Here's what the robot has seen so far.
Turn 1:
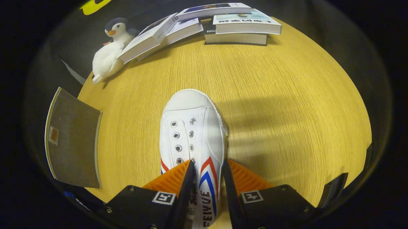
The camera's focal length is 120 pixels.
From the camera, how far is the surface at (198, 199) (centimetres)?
About 10.7 cm.

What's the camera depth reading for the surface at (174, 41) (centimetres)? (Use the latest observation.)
About 32.1 cm.

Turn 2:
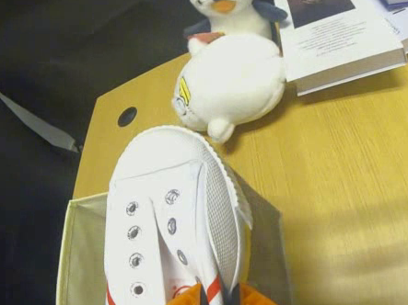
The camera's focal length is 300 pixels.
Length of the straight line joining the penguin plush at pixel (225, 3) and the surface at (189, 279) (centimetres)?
About 42.2 cm.

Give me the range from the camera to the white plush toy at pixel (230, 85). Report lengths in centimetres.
About 39.3 cm.

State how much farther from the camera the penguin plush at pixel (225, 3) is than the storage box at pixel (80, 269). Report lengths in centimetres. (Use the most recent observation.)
About 11.8 cm.

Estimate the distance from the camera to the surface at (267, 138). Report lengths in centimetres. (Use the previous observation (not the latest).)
About 16.8 cm.

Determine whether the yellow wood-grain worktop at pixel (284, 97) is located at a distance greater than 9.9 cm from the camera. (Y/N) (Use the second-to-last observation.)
Y.

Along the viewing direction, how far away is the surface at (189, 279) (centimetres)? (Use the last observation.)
About 13.8 cm.

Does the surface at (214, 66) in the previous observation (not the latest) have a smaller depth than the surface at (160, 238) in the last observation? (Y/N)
N.

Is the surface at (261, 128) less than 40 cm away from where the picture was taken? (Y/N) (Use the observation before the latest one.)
Y.

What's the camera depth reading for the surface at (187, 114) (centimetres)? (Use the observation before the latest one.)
About 15.4 cm.

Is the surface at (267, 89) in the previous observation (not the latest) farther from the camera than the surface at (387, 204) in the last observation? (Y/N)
N.

